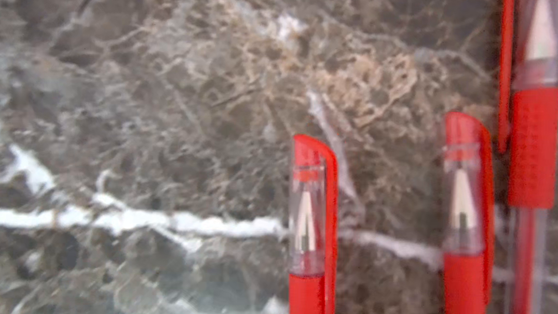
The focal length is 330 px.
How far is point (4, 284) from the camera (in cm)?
11.8
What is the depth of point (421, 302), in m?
0.100
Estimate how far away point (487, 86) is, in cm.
9.4
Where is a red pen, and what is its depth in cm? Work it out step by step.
Position in the image: (314, 173)
Edges: (290, 307), (334, 308)
Size in the image = √((334 − 290)² + (308 − 307)²) = 44 px
True size ≈ 1.3 cm
Depth = focal length × true size / size in the image = 330 × 1.3 / 44 = 9.8 cm
